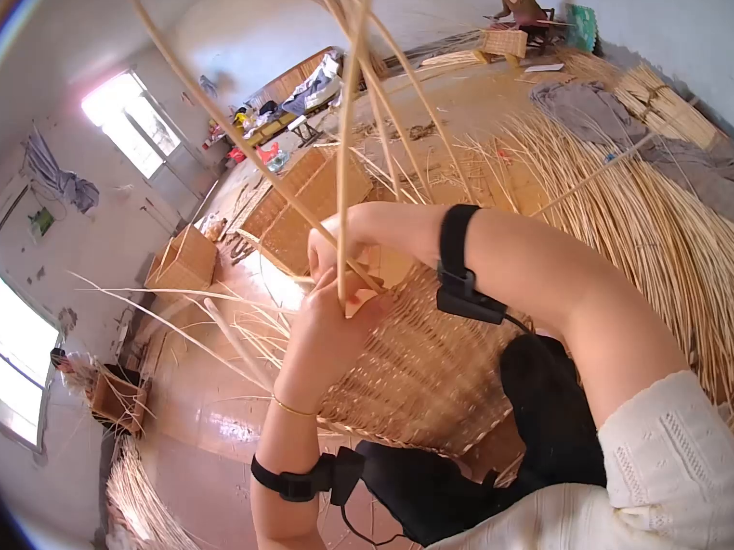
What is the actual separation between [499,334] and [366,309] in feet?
1.059

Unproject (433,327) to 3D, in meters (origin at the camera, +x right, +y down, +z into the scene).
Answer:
(0.084, 0.067, 0.365)

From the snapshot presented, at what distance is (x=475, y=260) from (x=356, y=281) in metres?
0.118

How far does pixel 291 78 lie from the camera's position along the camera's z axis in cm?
482.7

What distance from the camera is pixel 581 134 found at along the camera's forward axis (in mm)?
1279

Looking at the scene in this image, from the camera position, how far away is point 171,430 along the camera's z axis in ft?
5.480

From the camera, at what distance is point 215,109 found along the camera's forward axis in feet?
16.029

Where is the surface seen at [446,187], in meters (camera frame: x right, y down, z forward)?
(0.421, -0.469, 1.492)

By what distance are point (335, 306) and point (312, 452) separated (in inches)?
5.77

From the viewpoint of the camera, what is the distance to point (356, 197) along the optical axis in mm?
1854

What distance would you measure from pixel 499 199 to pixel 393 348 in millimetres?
1246

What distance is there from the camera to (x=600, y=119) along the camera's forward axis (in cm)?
119.6

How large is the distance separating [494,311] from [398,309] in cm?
10.9

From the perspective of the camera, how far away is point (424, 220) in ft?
0.753

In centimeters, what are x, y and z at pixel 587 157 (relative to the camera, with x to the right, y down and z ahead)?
(116.6, -63.6, 116.2)

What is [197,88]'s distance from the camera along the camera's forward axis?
4.383 m

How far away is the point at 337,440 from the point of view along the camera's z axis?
1.045m
